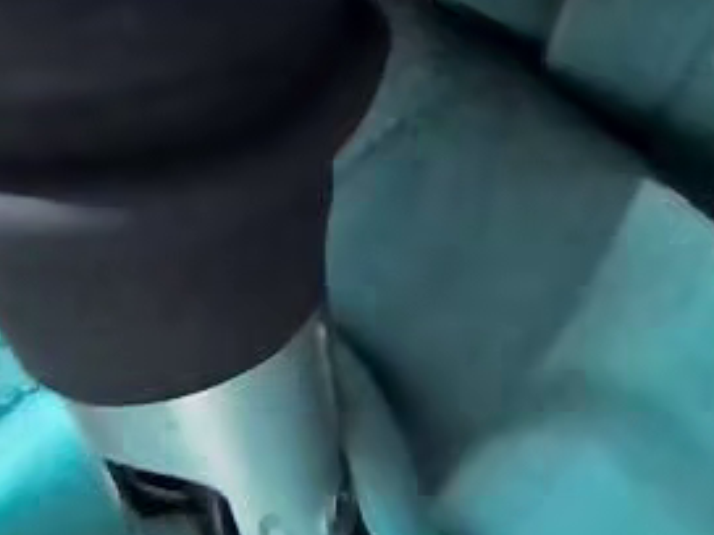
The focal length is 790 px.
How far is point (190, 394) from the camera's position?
70 mm

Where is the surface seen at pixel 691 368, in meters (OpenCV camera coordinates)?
(0.035, 0.011, 0.081)

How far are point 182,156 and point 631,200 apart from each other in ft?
0.16

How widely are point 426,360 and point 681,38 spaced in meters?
0.04

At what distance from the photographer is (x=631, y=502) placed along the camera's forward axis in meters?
0.08

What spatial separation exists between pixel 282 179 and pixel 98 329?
0.02m

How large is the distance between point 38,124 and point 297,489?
4.2 cm

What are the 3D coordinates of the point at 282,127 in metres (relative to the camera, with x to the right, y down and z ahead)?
(-0.006, -0.011, 0.064)

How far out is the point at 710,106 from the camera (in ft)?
0.28

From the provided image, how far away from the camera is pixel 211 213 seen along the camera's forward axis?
0.06 metres

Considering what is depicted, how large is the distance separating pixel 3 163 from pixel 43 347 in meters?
0.02

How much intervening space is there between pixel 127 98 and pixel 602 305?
0.05 meters

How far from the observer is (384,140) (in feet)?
0.33

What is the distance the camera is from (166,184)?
6.2 cm

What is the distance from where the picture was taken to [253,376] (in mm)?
71

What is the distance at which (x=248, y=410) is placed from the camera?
72mm

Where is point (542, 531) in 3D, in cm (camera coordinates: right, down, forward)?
(1.9, 2.7, 8.2)

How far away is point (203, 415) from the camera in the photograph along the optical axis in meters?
0.07
